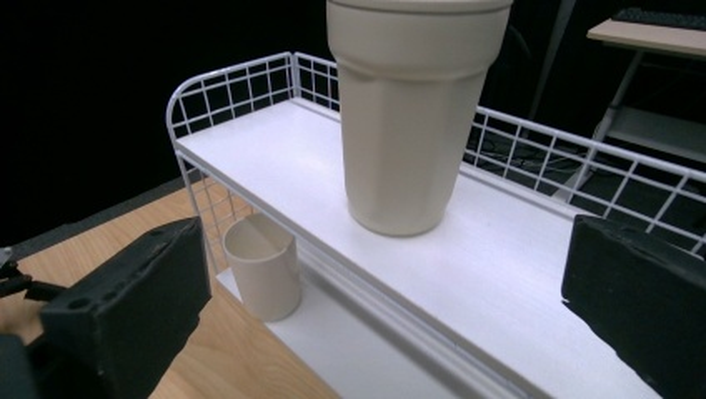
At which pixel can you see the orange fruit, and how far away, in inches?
I can't spot any orange fruit.
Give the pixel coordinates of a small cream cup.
<262, 265>
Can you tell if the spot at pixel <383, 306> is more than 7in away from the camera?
yes
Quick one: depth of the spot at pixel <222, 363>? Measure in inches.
about 14.6in
